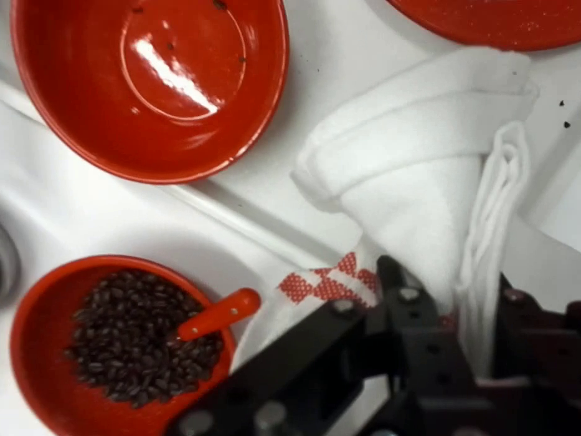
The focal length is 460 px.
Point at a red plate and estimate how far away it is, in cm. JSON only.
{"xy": [523, 25], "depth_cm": 29.1}
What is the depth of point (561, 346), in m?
0.10
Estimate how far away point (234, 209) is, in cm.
32.8
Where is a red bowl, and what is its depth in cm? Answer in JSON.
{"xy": [155, 73], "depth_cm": 31.8}
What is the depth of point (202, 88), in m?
0.32
